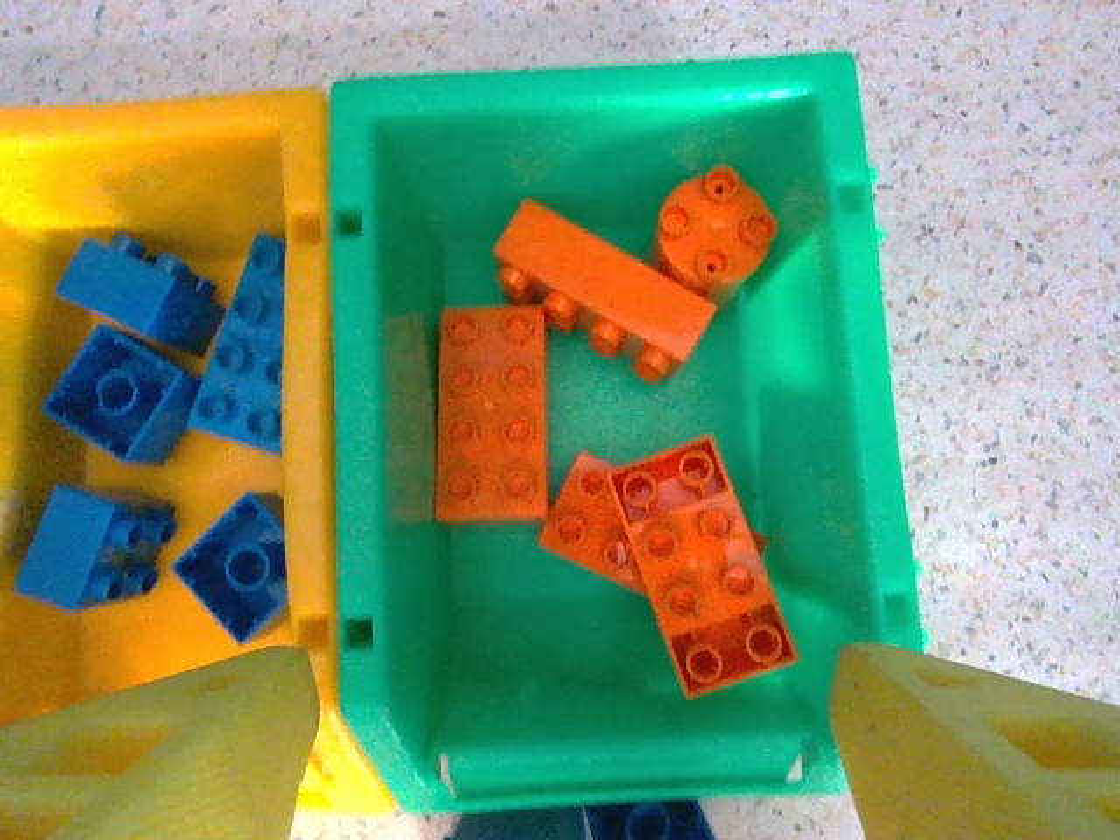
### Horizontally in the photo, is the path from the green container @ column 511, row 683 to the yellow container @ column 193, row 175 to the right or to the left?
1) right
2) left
2)

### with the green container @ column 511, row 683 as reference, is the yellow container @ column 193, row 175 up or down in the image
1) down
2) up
2)

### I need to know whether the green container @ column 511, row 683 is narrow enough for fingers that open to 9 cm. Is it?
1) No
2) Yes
1)

